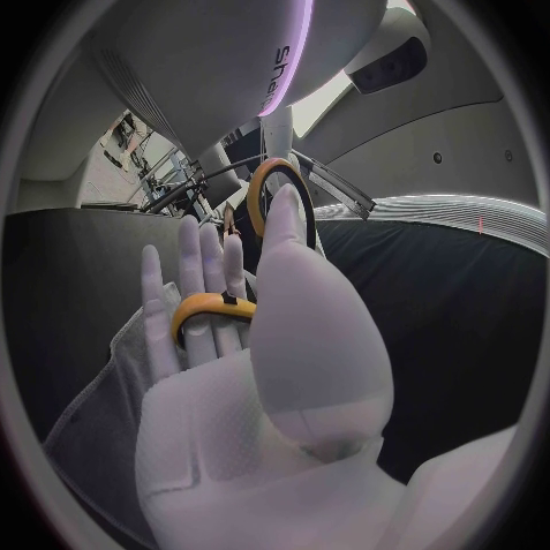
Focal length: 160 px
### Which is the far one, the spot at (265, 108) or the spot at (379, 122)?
The spot at (379, 122).

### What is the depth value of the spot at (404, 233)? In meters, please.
About 1.276 meters.

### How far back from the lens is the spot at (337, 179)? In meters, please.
About 0.678 meters.

